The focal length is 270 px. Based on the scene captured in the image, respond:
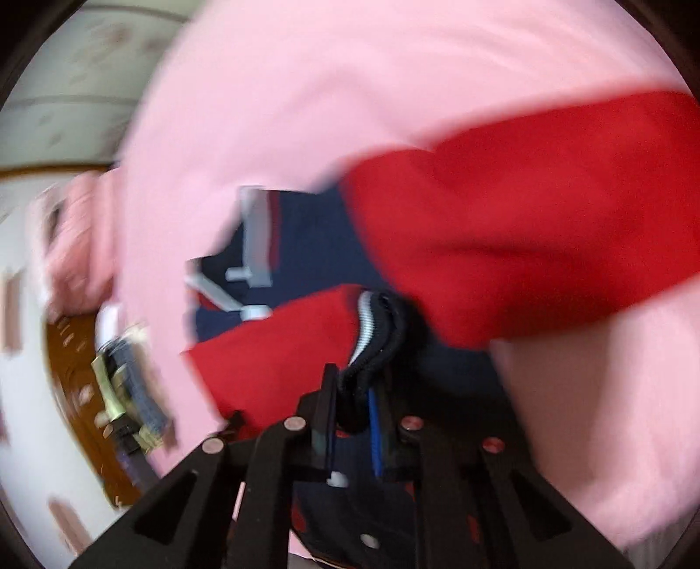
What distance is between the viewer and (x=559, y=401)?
0.336 ft

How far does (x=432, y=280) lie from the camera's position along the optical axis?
0.123m

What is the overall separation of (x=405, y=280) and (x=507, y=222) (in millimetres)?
58

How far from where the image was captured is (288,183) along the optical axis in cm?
19.5

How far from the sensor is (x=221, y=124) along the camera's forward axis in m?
0.252

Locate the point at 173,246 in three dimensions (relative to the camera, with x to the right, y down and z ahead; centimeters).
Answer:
(-27.6, -8.3, 35.3)

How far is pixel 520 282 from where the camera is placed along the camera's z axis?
0.098 metres

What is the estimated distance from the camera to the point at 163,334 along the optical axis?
0.430 metres

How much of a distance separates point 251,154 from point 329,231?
13.8cm

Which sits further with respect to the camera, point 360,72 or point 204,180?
point 204,180

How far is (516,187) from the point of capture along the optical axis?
9.2 centimetres

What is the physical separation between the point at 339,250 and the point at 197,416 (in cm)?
41.9

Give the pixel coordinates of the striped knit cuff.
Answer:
(372, 332)

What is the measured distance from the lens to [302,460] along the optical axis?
0.218 feet

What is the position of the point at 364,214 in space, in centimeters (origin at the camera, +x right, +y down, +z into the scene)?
(0.9, -4.7, 14.5)

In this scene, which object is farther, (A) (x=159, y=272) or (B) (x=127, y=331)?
(B) (x=127, y=331)

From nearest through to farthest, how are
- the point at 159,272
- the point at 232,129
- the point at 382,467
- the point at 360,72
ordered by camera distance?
the point at 382,467, the point at 360,72, the point at 232,129, the point at 159,272

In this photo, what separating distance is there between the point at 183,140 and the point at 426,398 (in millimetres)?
486
